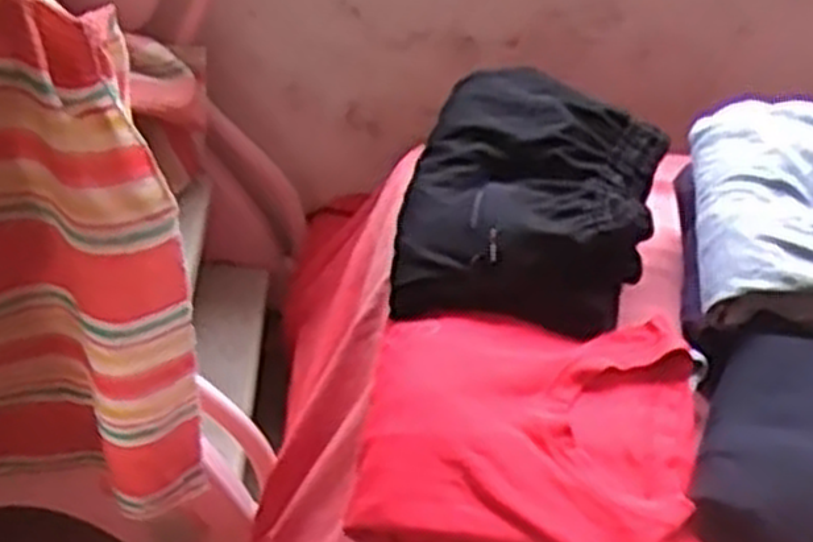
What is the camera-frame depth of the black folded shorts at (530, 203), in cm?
85.5
